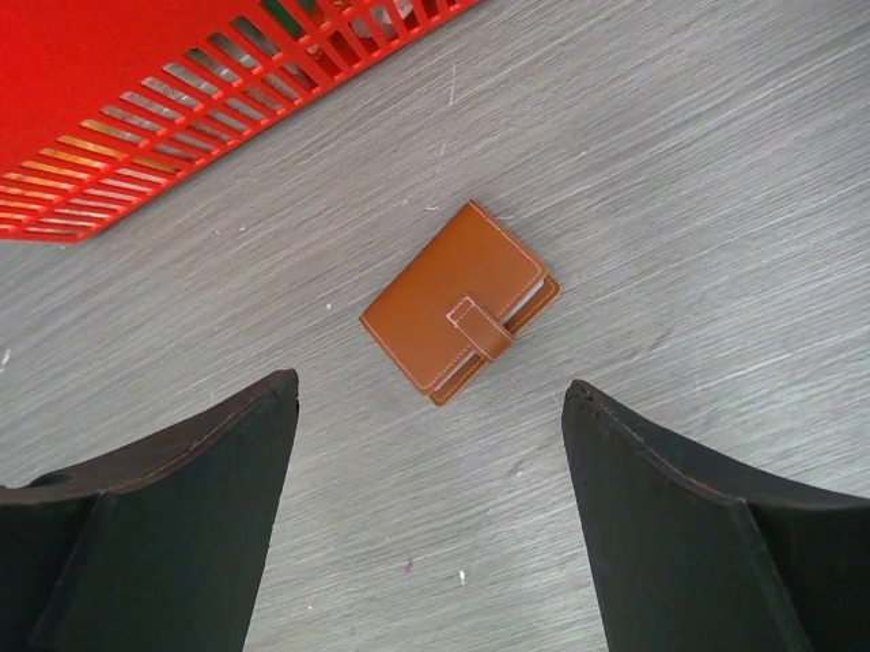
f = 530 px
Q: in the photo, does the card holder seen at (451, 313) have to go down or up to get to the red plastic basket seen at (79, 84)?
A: Up.
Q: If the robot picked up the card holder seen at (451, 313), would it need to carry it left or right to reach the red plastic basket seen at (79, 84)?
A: Left.
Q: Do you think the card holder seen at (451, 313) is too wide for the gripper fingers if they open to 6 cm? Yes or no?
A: Yes.
